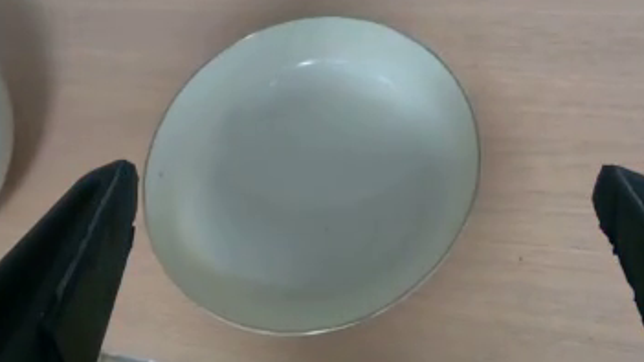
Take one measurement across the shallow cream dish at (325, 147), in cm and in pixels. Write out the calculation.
Real span ≈ 14.5 cm
Edges: (236, 326), (385, 27)
Span in the image = √((385 − 236)² + (326 − 27)²) = 334 px
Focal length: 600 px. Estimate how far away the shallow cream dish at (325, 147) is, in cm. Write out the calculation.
Distance from the camera = focal length × real span / span in the image = 600 × 14.5 / 334 = 26.0 cm
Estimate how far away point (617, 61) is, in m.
0.258
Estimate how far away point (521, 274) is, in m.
0.240
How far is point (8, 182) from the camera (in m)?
0.328
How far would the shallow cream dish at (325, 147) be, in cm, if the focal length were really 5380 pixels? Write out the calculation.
Distance from the camera = focal length × real span / span in the image = 5380 × 14.5 / 334 = 233.6 cm
